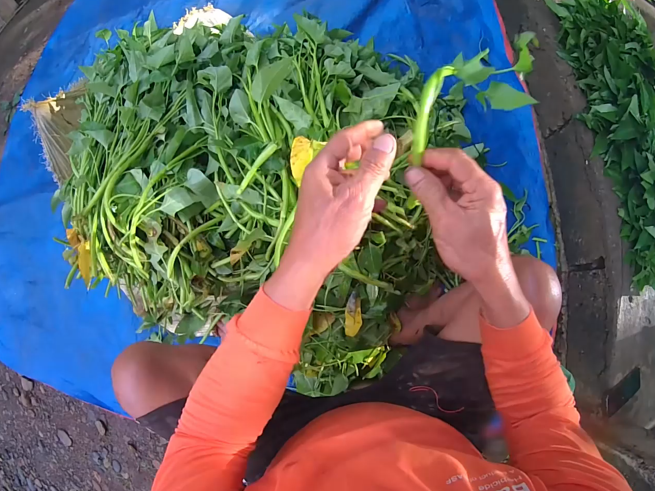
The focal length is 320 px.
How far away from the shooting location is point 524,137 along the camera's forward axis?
2.740ft

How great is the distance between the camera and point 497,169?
2.697 feet

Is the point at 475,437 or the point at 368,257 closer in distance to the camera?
the point at 475,437

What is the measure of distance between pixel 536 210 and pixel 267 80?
0.81 m

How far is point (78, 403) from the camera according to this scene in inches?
29.69

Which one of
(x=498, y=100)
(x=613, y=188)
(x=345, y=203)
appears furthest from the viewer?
(x=613, y=188)

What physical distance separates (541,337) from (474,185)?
0.18m

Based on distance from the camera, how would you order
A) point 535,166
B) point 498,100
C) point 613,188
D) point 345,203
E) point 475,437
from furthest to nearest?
point 535,166 > point 613,188 > point 475,437 > point 498,100 > point 345,203

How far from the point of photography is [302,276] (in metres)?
0.28

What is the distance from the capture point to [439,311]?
1.729 feet

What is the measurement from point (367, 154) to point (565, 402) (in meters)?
0.36

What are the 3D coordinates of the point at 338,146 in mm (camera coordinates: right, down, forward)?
(10, -96, 298)

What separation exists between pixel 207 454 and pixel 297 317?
0.17 meters

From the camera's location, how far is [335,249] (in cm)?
27.7

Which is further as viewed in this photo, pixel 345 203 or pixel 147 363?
pixel 147 363

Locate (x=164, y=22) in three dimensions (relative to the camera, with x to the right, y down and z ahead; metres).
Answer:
(-0.636, -0.854, 0.882)

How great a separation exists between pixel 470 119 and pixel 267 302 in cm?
85.9

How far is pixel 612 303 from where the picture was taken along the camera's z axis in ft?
1.69

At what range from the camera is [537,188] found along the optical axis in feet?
2.64

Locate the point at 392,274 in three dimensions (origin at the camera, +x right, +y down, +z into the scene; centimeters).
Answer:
(13.9, 6.2, 67.4)

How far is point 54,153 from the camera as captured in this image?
675mm

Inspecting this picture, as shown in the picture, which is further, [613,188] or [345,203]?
[613,188]

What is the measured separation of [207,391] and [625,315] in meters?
0.87
